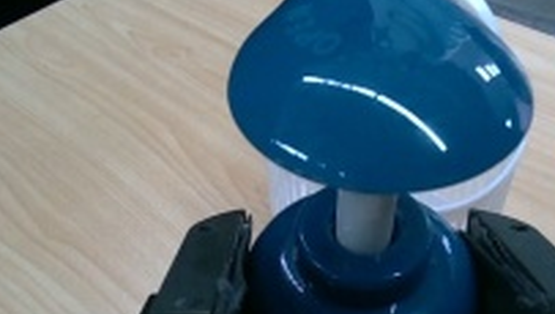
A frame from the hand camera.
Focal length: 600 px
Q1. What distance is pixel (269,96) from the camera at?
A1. 6.3 cm

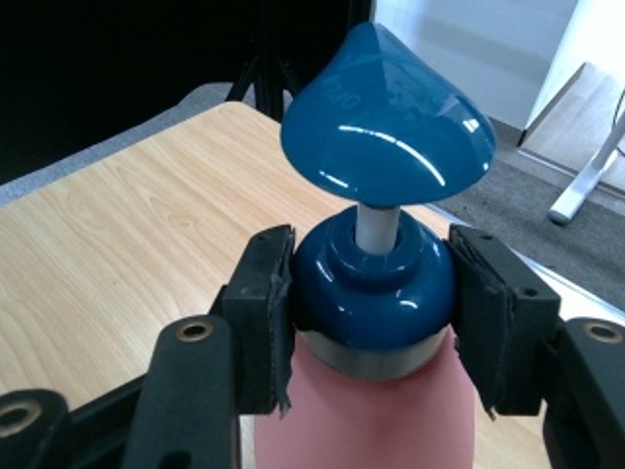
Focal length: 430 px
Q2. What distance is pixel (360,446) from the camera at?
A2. 8.7 cm

